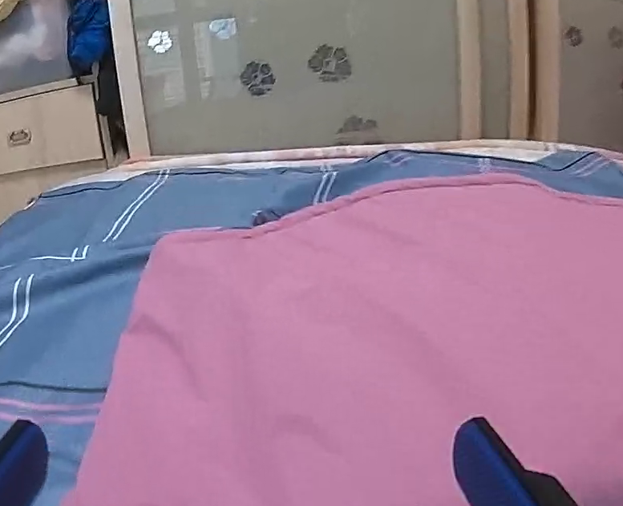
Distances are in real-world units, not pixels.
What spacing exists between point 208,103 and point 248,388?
3.045 feet

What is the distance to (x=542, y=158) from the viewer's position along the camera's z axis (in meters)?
0.95

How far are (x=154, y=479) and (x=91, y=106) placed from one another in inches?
43.35

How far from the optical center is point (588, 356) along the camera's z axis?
235 mm

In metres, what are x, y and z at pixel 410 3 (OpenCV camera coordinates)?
(0.234, -0.558, 0.995)

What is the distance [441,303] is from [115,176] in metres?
0.83

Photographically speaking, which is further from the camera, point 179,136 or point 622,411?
point 179,136

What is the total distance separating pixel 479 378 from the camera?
0.23 m

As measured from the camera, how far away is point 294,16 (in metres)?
1.00

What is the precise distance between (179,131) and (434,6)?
2.146ft

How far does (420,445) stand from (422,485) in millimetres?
20

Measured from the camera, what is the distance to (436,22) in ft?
3.33

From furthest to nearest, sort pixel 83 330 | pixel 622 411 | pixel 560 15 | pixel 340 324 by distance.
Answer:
1. pixel 560 15
2. pixel 83 330
3. pixel 340 324
4. pixel 622 411

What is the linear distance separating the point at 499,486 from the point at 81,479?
19.5 cm

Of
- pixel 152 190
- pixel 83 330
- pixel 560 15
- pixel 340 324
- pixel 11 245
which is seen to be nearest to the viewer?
pixel 340 324

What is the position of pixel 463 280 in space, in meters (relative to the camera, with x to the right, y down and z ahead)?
(0.094, 0.016, 0.294)

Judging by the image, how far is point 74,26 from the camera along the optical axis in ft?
3.21

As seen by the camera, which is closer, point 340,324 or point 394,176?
point 340,324

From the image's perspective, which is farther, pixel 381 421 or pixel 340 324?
pixel 340 324

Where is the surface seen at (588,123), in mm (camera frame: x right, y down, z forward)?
(738, -346, 1123)

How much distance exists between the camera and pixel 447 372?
24.0cm

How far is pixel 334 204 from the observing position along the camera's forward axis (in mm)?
417

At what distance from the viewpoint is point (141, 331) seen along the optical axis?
31.7 centimetres
